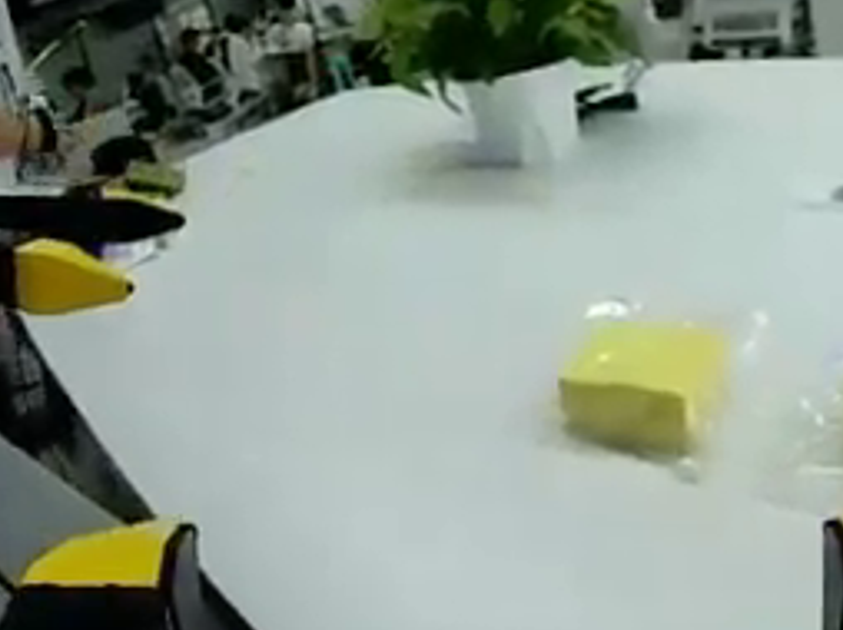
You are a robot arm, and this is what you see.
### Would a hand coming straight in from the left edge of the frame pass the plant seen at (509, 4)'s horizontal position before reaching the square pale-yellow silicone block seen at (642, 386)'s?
Yes

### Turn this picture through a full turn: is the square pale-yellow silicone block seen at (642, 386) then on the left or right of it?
Right

